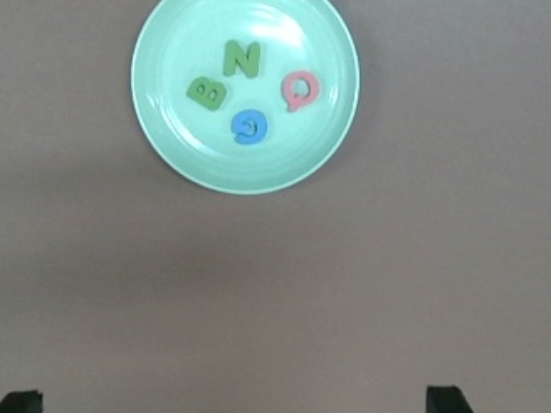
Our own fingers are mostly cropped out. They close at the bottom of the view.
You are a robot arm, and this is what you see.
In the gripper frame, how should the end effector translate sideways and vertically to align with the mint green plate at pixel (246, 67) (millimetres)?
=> left 13 millimetres, up 96 millimetres
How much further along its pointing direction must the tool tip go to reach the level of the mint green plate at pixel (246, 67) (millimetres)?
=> 433 millimetres
